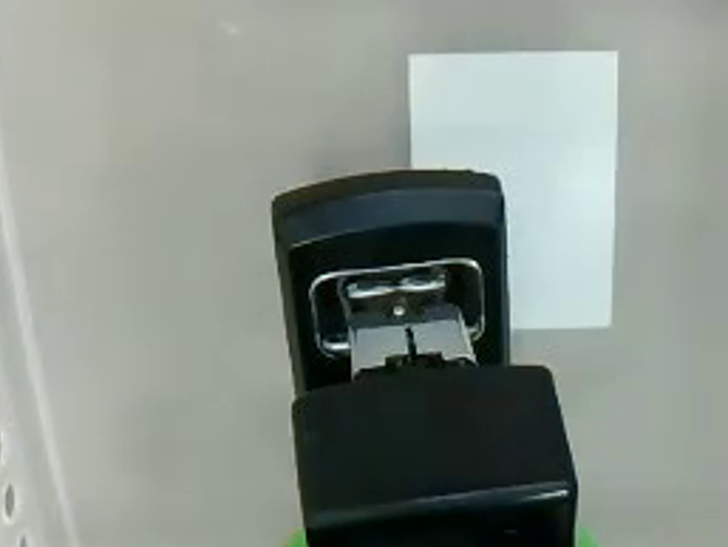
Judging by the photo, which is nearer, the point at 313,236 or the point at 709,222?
the point at 313,236

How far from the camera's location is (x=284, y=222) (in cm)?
13.0

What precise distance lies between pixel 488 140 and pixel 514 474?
0.09 m

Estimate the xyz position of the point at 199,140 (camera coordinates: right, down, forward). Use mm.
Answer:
(-28, -23, 176)

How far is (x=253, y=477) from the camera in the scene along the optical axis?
199 millimetres

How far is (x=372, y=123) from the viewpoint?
0.566ft

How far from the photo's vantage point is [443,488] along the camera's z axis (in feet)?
0.31

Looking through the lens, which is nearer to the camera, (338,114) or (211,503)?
(338,114)

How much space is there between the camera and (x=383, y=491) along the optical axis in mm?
96

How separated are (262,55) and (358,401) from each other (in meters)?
0.08

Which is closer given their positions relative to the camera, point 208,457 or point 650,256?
point 650,256

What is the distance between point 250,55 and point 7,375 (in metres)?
0.08

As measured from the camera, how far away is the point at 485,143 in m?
0.17

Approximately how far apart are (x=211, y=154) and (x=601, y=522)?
0.10 m

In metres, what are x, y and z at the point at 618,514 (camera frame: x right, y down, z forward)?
(0.050, 0.048, 0.197)

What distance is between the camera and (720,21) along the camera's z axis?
0.16m

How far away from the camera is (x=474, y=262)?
133mm

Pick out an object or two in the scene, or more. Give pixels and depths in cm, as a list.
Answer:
- stapler (420, 522): 9.6 cm
